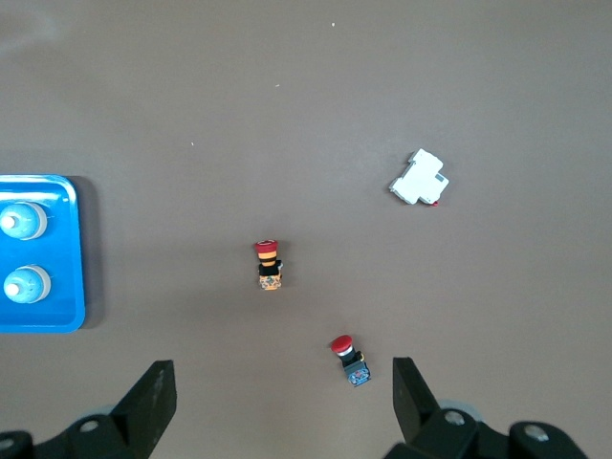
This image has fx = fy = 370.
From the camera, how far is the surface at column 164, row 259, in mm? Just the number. 627
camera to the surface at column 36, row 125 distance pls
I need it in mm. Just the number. 609
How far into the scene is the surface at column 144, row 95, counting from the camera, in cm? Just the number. 59.8
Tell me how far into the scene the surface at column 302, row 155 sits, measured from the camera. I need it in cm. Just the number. 60.0
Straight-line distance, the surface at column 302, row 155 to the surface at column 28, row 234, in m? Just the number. 0.454
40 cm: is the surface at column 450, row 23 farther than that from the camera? yes
